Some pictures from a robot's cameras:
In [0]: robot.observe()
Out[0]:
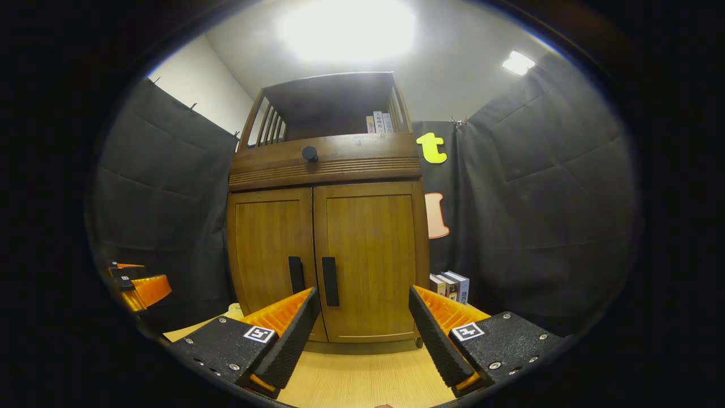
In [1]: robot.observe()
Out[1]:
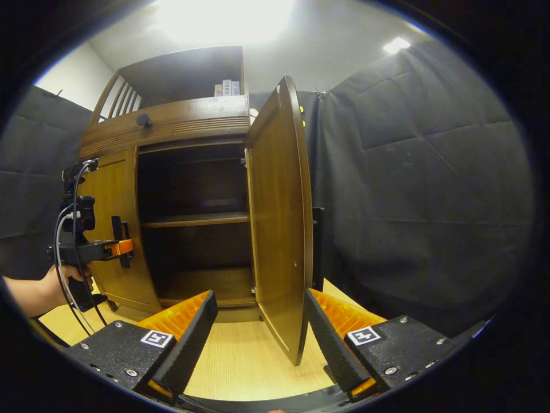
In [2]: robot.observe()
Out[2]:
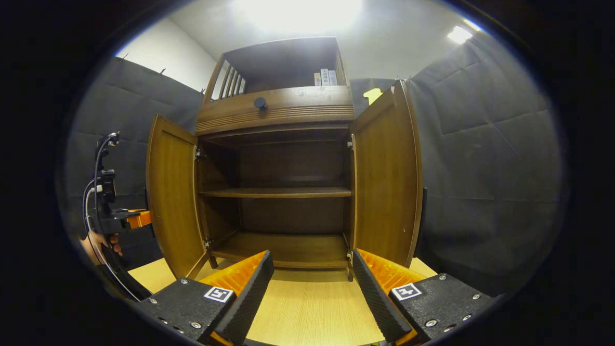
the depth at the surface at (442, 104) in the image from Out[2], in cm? 69.1
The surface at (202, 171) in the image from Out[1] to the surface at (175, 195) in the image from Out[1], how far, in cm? 16.4
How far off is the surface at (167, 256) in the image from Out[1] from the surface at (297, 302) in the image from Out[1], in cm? 71.7
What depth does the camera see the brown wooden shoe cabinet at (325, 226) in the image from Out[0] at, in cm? 31.2
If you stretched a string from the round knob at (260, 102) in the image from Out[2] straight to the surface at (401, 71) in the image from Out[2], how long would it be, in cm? 158.0
